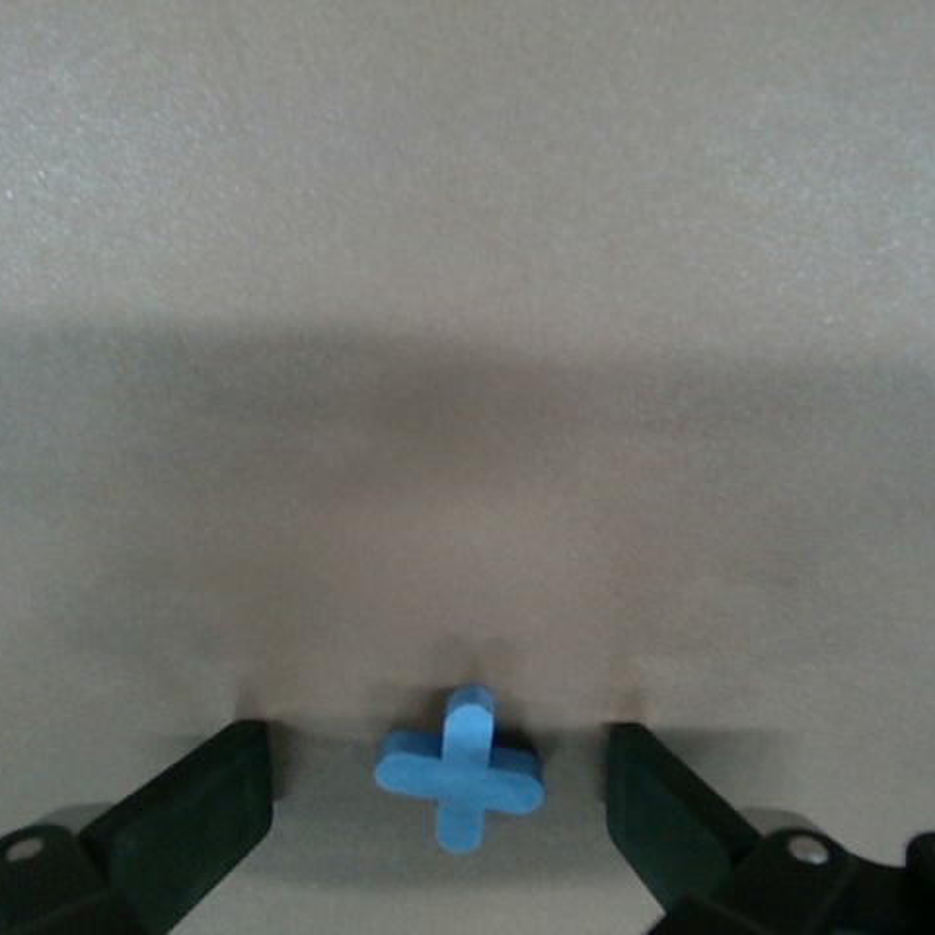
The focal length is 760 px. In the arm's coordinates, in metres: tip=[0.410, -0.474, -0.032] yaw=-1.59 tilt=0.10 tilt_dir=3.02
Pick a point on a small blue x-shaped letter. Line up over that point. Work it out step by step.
Small blue x-shaped letter: at (474, 778)
Going straight down, the gripper lands at: (443, 761)
Gap right in the picture ~ 0.008 m
Gap up in the picture ~ 0.014 m (as if seen from straight overhead; perspective puts the point's pixel below the landing spot)
Picture right, in the arm's axes = (cos(yaw), sin(yaw)) = (cos(-1.59), sin(-1.59)) = (-0.019, -1.000)
Picture up, in the arm's axes = (-sin(yaw), cos(yaw)) = (1.000, -0.019)
Move = gap right * picture right + gap up * picture up = 0.008 * (-0.019, -1.000) + 0.014 * (1.000, -0.019) = (0.014, -0.008) m
New position = tip + move = (0.410, -0.474) + (0.014, -0.008) = (0.424, -0.482) m
Distance to move = sqrt(0.014**2 + (-0.008)**2) = 0.016 m
Lined up already (within 0.02 m)? 0.016 < 0.02, so yes
